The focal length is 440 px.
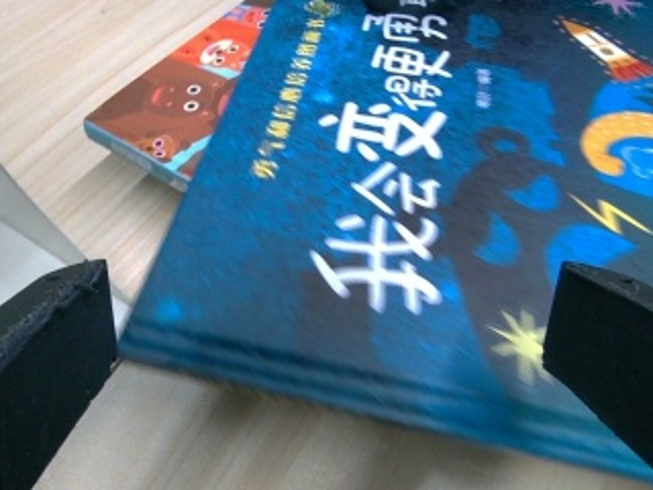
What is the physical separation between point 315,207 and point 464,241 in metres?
0.042

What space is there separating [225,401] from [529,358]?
0.312 ft

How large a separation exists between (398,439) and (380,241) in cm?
6.8

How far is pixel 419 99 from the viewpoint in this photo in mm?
165

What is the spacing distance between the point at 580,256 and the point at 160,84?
16.0 centimetres

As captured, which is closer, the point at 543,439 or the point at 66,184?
the point at 543,439

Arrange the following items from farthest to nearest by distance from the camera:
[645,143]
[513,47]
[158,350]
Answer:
[513,47], [645,143], [158,350]

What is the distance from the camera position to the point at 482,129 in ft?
0.507

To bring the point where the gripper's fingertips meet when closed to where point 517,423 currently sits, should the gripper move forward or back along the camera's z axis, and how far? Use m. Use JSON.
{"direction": "back", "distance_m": 0.019}

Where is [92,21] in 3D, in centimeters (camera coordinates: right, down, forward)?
(-14.0, -13.4, 25.3)

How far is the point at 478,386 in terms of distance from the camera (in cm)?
9.9

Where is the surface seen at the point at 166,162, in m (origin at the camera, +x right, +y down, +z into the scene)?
(-0.057, -0.030, 0.154)

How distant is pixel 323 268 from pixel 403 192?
0.121 feet

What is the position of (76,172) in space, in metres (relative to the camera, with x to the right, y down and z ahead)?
(-0.115, -0.033, 0.194)

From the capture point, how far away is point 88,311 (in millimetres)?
73

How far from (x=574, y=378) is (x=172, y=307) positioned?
86 mm

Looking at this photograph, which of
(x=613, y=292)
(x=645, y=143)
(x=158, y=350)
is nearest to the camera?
(x=613, y=292)

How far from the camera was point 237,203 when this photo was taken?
13.0cm

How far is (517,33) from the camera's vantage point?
0.619 feet

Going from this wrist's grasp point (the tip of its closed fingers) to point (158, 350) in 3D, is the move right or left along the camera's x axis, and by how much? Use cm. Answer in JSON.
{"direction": "left", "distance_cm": 3.9}

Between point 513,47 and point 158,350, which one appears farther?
point 513,47

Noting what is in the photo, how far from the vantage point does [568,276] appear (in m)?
0.084

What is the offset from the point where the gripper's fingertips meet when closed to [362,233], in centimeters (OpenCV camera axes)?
(1.0, -1.1, 0.9)

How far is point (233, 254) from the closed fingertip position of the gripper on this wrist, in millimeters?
26

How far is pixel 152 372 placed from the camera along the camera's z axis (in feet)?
0.493

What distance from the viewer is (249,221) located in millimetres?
125

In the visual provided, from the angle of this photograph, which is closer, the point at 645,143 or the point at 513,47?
the point at 645,143
